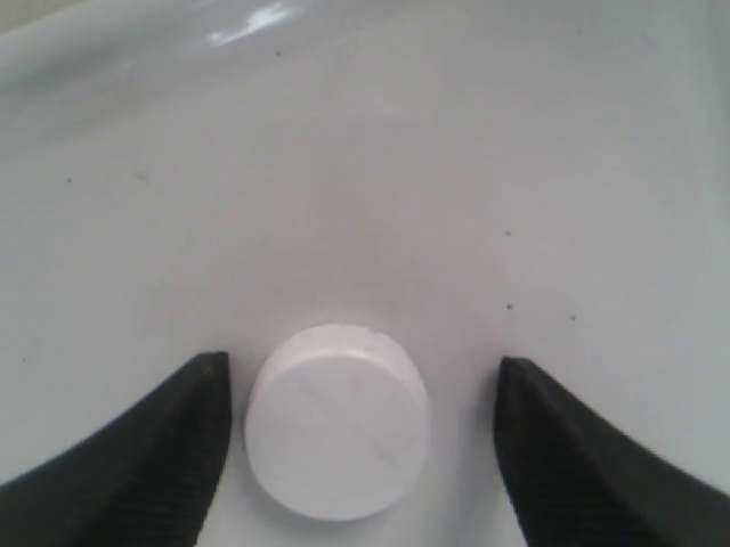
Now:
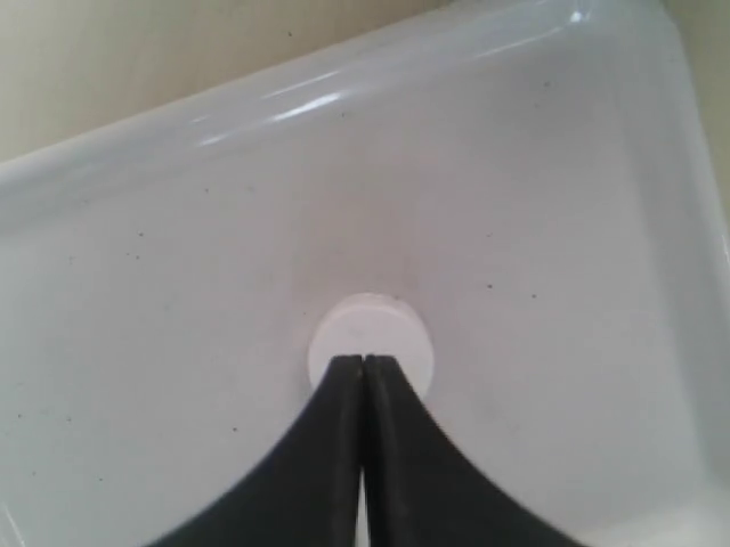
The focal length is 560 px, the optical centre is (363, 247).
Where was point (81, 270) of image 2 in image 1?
out of view
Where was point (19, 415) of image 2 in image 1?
out of view
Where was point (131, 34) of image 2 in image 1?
out of view
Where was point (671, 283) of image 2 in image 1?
out of view
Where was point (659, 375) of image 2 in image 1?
out of view
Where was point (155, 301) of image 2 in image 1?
out of view
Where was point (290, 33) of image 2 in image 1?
out of view
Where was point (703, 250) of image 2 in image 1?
out of view
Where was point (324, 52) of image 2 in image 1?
out of view
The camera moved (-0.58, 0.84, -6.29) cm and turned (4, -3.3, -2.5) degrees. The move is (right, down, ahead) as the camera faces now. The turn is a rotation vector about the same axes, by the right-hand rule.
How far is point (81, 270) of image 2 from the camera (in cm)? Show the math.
In image 1: out of view, so can't triangulate
Depth by eye ~ 16.8 cm
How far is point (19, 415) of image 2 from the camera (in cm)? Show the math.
In image 1: out of view, so can't triangulate
Depth by eye ~ 17.6 cm
